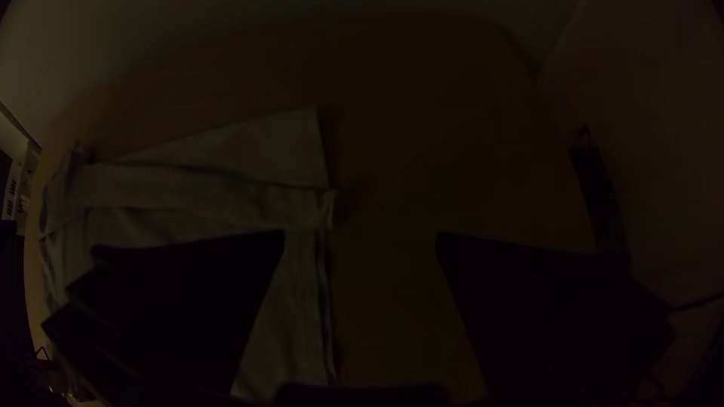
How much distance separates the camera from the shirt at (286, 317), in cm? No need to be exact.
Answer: 19 cm
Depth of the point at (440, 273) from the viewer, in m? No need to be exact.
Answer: 0.21 m
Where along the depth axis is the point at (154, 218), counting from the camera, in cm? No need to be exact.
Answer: 22 cm
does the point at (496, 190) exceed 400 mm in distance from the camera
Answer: nope
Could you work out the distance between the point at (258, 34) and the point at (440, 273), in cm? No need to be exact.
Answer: 42 cm
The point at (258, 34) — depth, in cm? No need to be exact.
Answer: 35 cm
